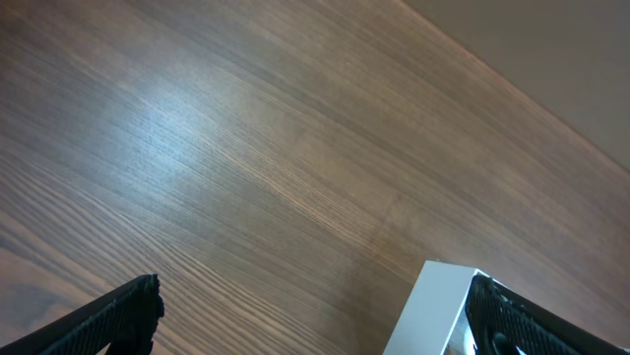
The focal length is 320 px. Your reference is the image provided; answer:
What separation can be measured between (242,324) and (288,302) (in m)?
0.062

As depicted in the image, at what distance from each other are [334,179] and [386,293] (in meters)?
0.171

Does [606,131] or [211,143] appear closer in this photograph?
[211,143]

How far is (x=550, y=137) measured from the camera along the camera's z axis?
54.7cm

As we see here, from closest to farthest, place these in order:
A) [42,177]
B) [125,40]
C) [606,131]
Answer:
[42,177], [125,40], [606,131]

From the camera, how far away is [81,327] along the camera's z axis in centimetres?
6.5

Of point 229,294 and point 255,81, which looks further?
point 255,81

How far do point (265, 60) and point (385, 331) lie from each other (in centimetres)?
41.0

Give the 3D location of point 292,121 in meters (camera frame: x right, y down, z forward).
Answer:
(-0.033, -0.079, 0.448)

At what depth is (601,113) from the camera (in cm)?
50.6

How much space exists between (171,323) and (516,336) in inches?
15.59

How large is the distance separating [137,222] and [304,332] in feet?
0.816

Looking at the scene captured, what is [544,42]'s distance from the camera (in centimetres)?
45.7

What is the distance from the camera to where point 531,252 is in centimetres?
49.9

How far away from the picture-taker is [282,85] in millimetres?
454

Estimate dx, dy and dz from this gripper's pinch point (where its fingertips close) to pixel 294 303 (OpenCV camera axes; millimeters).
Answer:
(-26, 126, 315)

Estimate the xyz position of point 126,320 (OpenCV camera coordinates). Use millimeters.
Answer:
(-47, 35, 79)

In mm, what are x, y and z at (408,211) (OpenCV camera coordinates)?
(134, 48, 465)

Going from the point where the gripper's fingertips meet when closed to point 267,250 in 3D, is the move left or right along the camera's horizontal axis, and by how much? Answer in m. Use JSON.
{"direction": "left", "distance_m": 0.062}

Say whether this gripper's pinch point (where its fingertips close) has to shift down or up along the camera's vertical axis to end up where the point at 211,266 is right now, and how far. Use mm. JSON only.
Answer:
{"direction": "down", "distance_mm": 75}

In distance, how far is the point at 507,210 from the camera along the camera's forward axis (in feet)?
1.648

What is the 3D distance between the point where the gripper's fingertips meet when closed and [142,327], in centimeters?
4.8

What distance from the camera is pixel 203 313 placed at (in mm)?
385

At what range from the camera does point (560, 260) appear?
1.668 feet

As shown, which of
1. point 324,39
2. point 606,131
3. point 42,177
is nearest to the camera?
point 42,177

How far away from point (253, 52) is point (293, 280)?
1.043 feet

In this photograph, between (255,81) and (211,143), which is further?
(255,81)
